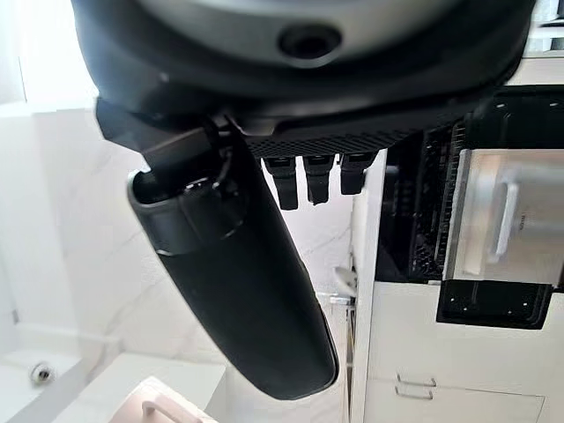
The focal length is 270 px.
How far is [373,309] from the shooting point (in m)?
0.950

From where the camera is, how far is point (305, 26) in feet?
0.140

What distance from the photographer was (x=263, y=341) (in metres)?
0.082

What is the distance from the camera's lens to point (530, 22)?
0.048 metres

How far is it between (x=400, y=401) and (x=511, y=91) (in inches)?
41.71

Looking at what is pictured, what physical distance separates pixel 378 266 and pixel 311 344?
87.9cm

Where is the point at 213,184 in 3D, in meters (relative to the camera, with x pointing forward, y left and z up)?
(0.062, 0.016, 0.008)

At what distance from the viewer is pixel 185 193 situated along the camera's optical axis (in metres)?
0.062

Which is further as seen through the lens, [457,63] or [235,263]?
[235,263]

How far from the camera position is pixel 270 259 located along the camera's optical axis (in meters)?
0.074

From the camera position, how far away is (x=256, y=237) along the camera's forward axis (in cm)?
7.0

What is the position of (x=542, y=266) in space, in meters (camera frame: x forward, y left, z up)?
(0.596, -0.583, -0.104)

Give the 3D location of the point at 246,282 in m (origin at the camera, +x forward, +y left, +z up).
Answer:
(0.072, 0.010, -0.017)

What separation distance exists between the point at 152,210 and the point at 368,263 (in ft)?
2.908

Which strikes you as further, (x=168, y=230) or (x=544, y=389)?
(x=544, y=389)

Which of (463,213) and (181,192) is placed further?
(463,213)

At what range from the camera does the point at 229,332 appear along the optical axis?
80mm

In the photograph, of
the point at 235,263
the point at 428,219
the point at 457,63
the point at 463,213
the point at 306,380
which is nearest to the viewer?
the point at 457,63

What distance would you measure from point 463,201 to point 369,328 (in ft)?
1.790

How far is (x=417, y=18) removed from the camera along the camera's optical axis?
4.3cm

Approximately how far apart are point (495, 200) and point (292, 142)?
2.239 feet

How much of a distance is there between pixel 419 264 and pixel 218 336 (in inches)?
36.63

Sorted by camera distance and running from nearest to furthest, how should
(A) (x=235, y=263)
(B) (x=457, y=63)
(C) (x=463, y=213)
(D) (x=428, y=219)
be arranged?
(B) (x=457, y=63), (A) (x=235, y=263), (C) (x=463, y=213), (D) (x=428, y=219)
